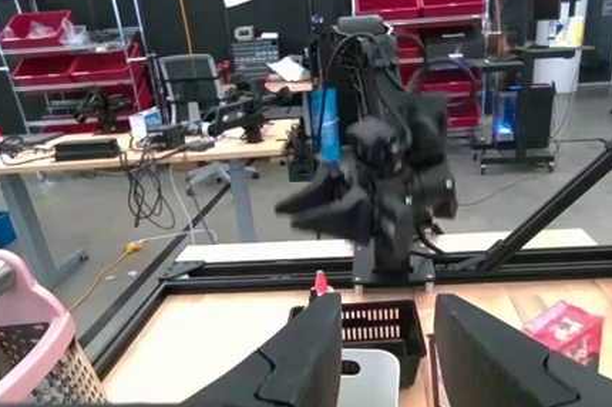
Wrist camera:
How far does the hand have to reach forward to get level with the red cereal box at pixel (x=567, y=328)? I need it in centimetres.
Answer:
Roughly 25.4cm.
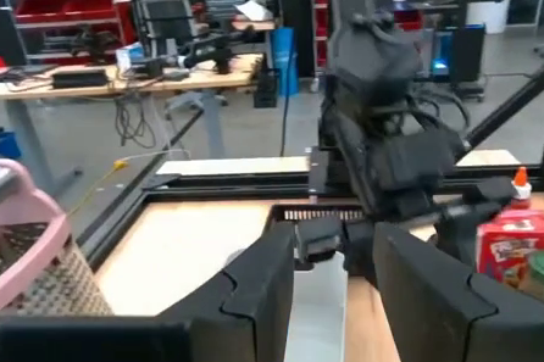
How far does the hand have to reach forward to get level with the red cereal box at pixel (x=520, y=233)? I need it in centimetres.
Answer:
Roughly 22.2cm.
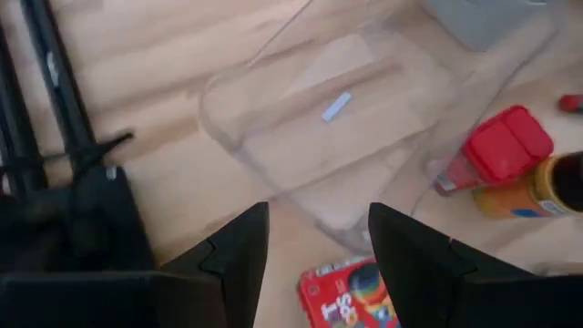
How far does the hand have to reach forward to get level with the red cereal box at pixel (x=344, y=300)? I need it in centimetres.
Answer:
Roughly 9.5cm.
